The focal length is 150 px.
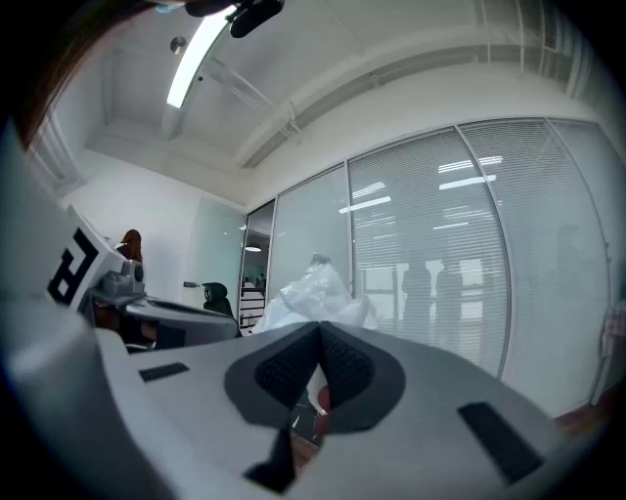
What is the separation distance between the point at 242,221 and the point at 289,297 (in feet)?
9.03

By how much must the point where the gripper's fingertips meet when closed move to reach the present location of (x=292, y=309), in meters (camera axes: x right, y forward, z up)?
(-0.016, 0.020, -0.003)

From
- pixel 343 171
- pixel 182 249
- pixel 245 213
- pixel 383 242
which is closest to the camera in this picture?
pixel 383 242

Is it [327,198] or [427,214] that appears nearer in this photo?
[427,214]

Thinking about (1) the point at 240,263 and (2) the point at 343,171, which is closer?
(2) the point at 343,171

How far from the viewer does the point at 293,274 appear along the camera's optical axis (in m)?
1.49

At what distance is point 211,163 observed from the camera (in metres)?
2.13

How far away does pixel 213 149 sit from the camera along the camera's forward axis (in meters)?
2.14

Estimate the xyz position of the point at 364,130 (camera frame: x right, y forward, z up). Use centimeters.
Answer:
(51.4, 133.2, 130.0)

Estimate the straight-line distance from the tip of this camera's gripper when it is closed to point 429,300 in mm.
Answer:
996

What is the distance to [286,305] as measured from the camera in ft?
0.42

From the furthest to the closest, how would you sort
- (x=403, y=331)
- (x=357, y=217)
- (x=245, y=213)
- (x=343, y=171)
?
(x=245, y=213) → (x=343, y=171) → (x=357, y=217) → (x=403, y=331)

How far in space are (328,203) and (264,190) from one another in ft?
4.63

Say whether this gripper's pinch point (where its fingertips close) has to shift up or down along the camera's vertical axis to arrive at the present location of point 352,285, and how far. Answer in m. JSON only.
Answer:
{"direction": "down", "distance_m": 0.240}

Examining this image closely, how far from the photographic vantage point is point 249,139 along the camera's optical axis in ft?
7.16

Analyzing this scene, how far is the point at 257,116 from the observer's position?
72.56 inches

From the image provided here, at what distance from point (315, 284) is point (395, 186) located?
1215mm

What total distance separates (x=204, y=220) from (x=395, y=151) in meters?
2.61

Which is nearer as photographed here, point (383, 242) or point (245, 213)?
point (383, 242)

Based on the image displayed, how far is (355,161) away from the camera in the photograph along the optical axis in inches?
52.12

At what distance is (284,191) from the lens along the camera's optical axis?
76.23 inches

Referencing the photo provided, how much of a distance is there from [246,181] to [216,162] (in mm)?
706

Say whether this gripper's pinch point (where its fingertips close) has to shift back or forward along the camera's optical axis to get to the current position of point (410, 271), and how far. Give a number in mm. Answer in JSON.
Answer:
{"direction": "forward", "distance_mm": 763}

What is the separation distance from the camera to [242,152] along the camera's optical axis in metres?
2.32

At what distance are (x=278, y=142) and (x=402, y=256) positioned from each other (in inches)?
107.47

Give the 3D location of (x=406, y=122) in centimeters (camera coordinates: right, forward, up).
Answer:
(86.3, 104.1, 122.4)

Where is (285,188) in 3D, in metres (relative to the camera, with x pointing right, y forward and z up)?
(-0.447, 1.907, 0.805)
